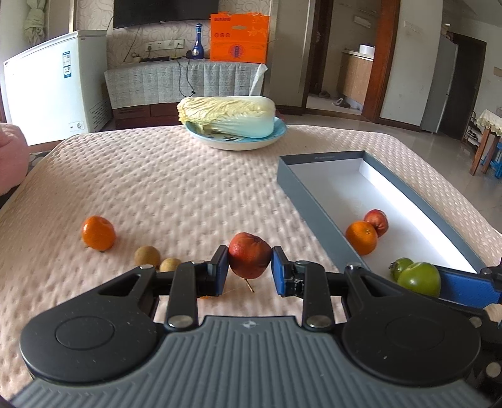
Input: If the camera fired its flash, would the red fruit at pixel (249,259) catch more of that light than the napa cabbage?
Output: yes
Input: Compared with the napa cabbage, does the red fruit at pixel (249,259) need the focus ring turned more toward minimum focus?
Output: yes
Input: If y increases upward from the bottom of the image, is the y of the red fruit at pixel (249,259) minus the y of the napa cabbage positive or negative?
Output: negative
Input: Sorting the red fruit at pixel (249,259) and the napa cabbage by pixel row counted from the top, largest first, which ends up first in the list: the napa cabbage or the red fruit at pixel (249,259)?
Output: the red fruit
